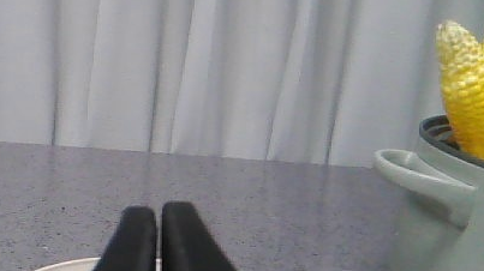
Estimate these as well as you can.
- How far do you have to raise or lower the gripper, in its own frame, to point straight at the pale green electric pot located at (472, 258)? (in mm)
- Move the gripper 132 mm down.
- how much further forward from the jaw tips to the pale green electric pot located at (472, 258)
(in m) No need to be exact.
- Estimated 0.17 m.
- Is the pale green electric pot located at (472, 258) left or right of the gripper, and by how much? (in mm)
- 175 mm to the right, approximately.
